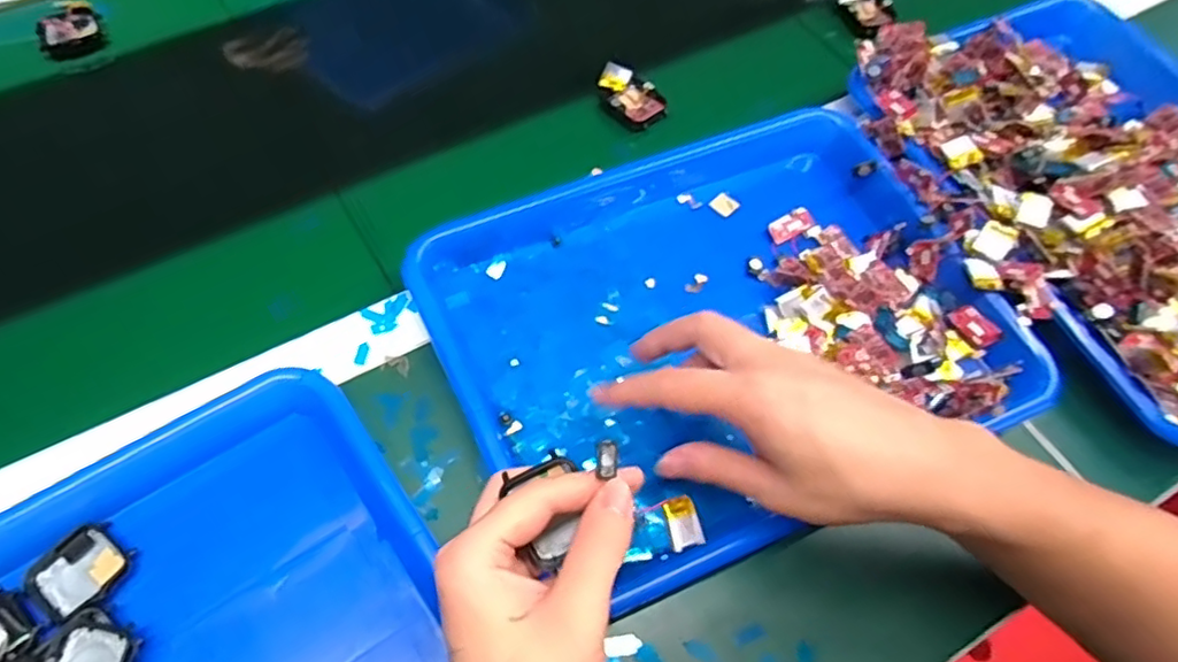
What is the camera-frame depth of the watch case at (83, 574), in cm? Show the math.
Opposite edges: (38, 605), (116, 541)
Physical span parallel to the image plane ≈ 5.2 cm
Span in the image = √((116 − 38)² + (605 − 541)²) = 101 px
Focal length ≈ 670 px
Distance from the camera = focal length × physical span / span in the image = 670 × 5.2 / 101 = 34.5 cm
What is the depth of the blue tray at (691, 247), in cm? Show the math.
Opposite edges: (474, 442), (928, 230)
Physical span parallel to the image plane ≈ 31.1 cm
Span in the image = √((928 − 474)² + (442 − 230)²) = 501 px
Distance from the camera = focal length × physical span / span in the image = 670 × 31.1 / 501 = 41.6 cm
